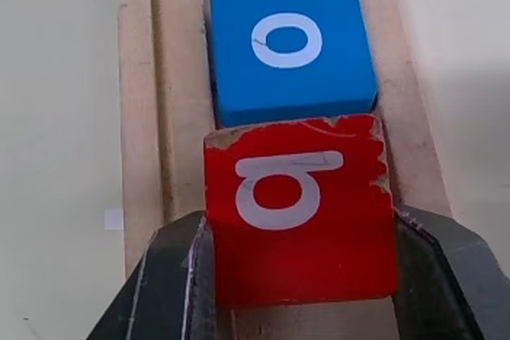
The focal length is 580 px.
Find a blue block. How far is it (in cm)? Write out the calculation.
Position in the image: (289, 44)
Opposite edges: (213, 56), (366, 40)
Apparent size = √((366 - 213)² + (56 - 40)²) = 154 px
Actual size ≈ 3.1 cm
Distance from the camera = focal length × actual size / apparent size = 580 × 3.1 / 154 = 11.7 cm
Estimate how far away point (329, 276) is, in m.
0.092
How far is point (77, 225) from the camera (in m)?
0.115
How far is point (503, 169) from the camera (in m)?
0.117
